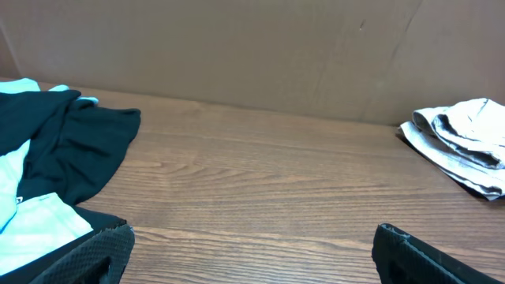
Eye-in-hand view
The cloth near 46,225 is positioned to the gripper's left.
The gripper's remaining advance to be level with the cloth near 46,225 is 11 centimeters.
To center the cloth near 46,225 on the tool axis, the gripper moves 20 centimeters left and 10 centimeters down.
